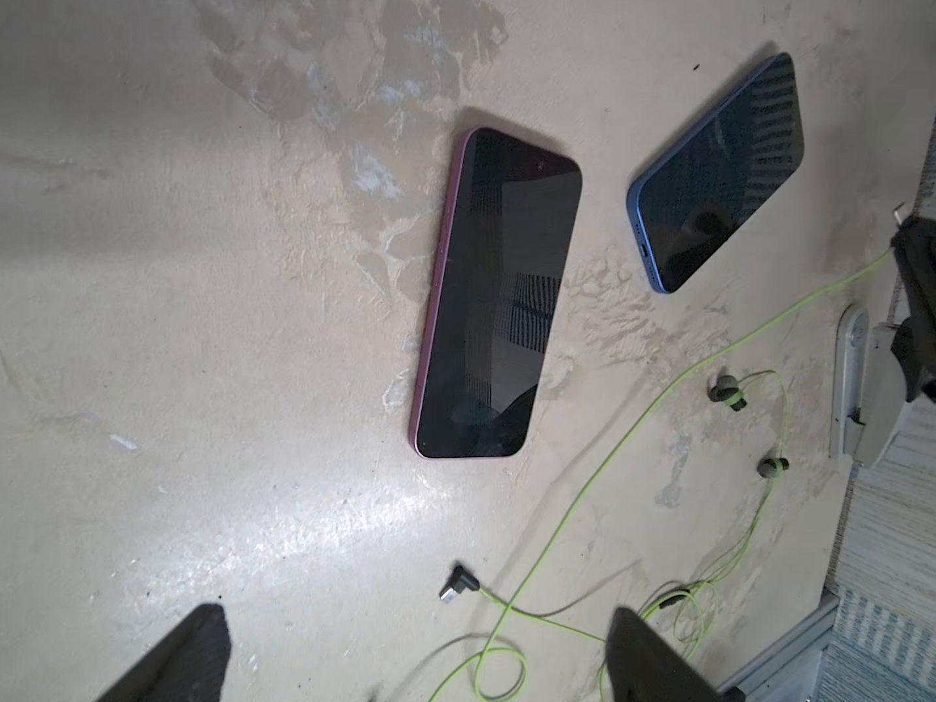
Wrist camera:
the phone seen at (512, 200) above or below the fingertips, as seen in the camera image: above
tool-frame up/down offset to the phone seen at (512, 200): 7 cm up
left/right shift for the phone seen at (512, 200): 4 cm to the right
